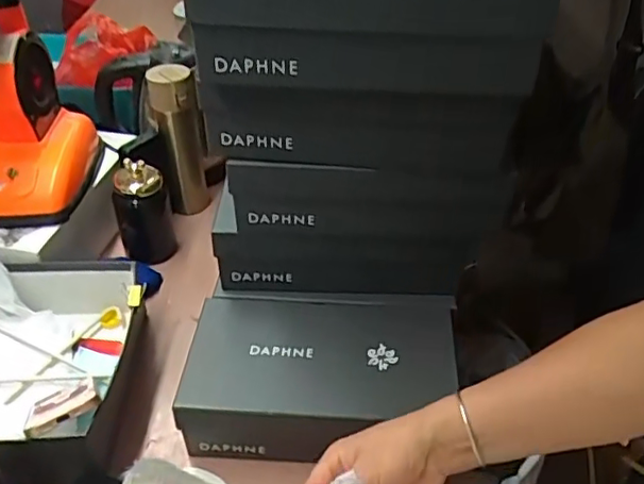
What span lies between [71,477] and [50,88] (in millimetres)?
529

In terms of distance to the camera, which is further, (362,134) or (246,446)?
(246,446)

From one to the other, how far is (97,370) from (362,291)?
0.34 meters

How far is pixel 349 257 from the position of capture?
70.8cm

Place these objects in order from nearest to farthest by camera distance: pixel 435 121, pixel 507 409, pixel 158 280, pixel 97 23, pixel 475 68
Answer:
pixel 507 409
pixel 475 68
pixel 435 121
pixel 158 280
pixel 97 23

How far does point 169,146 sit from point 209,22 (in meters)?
0.45

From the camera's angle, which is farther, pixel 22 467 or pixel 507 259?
pixel 507 259

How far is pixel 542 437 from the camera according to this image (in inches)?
17.92

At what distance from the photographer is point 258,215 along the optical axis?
2.206 feet

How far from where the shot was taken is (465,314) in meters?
1.22

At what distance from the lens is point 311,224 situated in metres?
0.68

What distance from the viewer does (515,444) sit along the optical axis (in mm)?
461

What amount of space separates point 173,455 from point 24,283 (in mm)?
299

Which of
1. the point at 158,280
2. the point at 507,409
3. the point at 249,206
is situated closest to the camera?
the point at 507,409

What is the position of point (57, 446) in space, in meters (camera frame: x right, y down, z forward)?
(-0.264, 0.204, 0.627)

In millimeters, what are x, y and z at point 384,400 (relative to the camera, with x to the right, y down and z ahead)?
(65, 165, 646)

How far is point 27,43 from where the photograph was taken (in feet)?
2.67

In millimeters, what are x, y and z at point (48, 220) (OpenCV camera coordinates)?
(-356, -28, 812)

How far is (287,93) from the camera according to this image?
55.6 cm

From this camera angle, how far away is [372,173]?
631 millimetres

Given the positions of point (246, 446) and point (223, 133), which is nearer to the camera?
point (223, 133)

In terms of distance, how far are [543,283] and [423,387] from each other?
66.5 centimetres

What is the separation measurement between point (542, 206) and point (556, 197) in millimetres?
29
